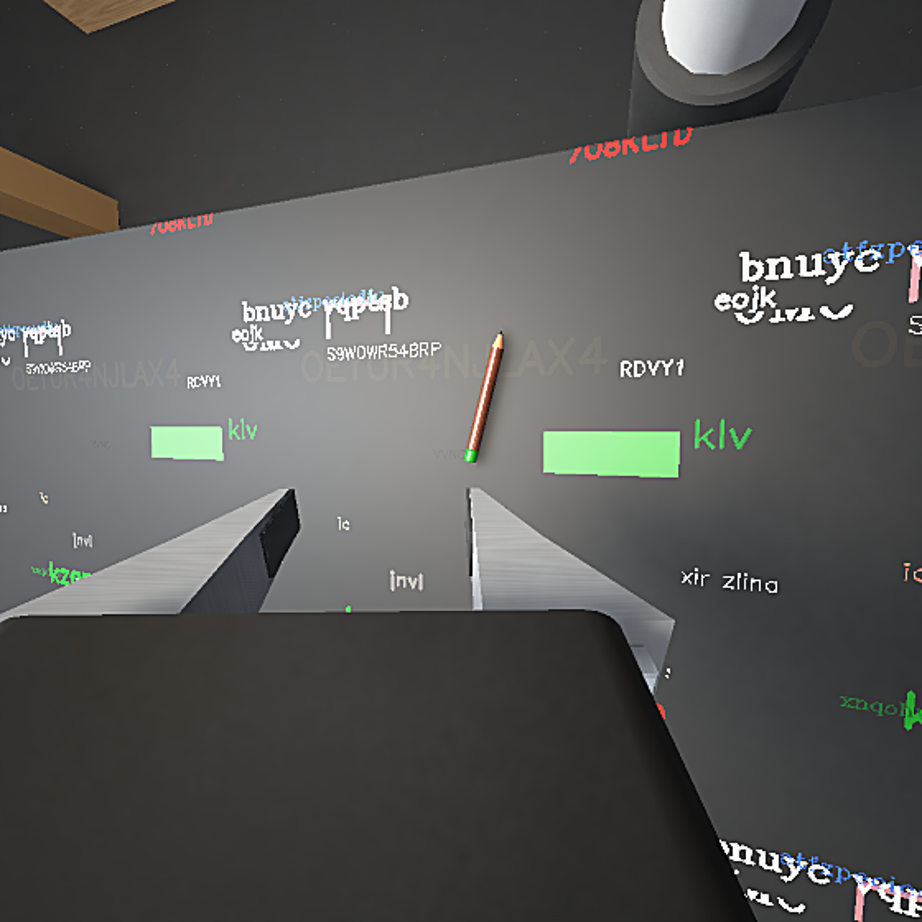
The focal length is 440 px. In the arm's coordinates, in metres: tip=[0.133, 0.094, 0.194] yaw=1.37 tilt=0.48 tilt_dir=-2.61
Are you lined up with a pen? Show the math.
Pen: pixel (484, 400)
Going straight down, the gripper lands at: (510, 459)
Gap right in the picture ≈ -0.015 m
Gap up in the picture ≈ 0.040 m
Picture right, in the arm's axes = (cos(yaw), sin(yaw)) = (cos(1.37), sin(1.37)) = (0.199, 0.980)
Picture up, in the arm's axes = (-sin(yaw), cos(yaw)) = (-0.980, 0.199)
Move = gap right × picture right + gap up × picture up = -0.015 × (0.199, 0.980) + 0.040 × (-0.980, 0.199) = (-0.042, -0.007) m
Goal = tip + move = (0.133, 0.094) + (-0.042, -0.007) = (0.091, 0.087) m
Distance to move = √((-0.042)² + (-0.007)²) = 0.043 m
Lined up (within 0.02 m)? 0.043 ≥ 0.02, so no
